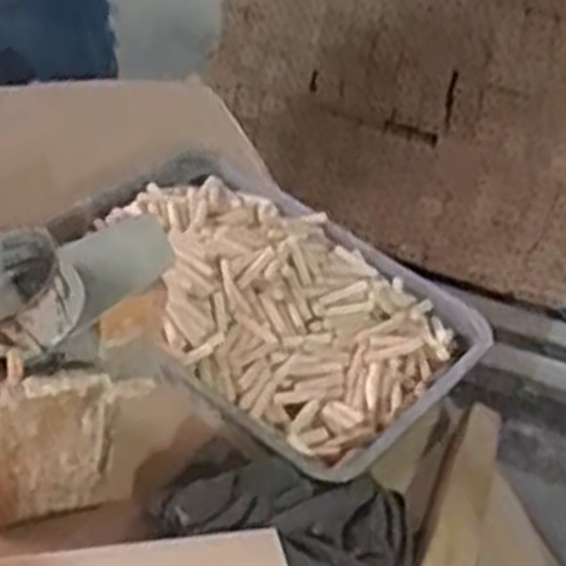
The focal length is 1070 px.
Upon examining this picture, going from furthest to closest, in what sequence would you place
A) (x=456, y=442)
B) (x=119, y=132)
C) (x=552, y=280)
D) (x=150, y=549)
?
(x=552, y=280) > (x=119, y=132) > (x=456, y=442) > (x=150, y=549)

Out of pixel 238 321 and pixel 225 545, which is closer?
pixel 225 545

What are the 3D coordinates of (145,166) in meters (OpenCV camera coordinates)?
(-0.154, -0.130, 1.192)

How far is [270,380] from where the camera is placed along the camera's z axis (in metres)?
0.96

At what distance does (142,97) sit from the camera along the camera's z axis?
4.151 ft

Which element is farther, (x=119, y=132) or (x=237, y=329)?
(x=119, y=132)

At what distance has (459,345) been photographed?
103.1cm

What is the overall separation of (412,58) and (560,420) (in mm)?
777

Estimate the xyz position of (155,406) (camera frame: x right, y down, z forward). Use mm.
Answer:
(-110, 106, 919)

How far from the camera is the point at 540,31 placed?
6.261ft

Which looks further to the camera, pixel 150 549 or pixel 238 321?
pixel 238 321

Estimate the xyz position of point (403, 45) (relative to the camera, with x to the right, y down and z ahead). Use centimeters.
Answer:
(22.1, -43.9, 200.5)

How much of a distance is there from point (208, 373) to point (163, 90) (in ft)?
1.60

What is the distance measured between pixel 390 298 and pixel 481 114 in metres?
1.08

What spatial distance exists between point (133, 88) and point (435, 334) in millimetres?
487

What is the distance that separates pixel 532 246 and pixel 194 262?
1311 millimetres

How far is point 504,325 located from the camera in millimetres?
2273

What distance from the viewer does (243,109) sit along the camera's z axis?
7.039ft

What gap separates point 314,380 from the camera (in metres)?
0.98

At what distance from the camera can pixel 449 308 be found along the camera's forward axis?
41.34 inches

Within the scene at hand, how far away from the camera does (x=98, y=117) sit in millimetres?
1196

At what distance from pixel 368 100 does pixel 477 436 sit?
1.25 m

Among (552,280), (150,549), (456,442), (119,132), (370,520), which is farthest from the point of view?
(552,280)
